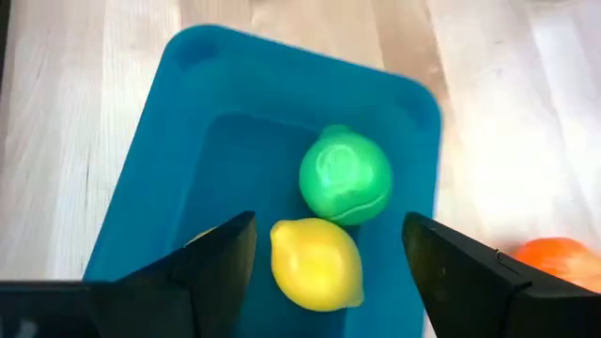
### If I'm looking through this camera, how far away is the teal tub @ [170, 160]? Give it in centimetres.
14.7

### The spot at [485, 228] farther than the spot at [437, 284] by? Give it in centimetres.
11.9

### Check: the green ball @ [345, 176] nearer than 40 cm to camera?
yes

